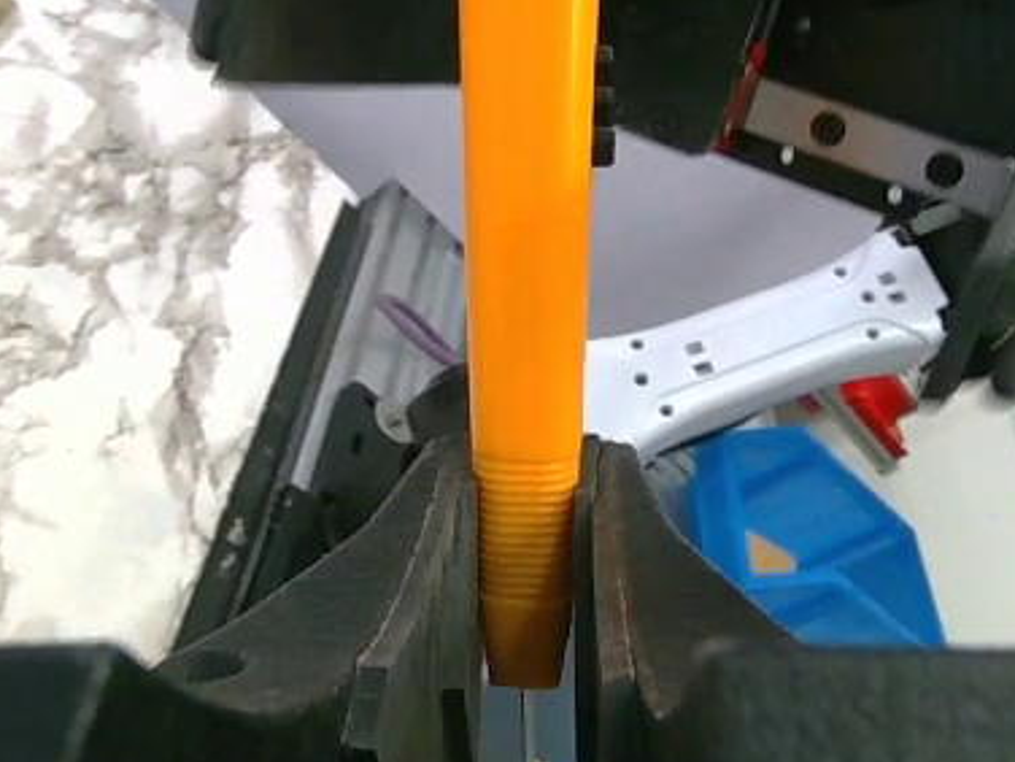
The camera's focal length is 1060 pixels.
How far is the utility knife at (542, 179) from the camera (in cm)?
11.4
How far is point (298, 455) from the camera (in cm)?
55.5
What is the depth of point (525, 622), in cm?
13.2
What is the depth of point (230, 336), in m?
0.56
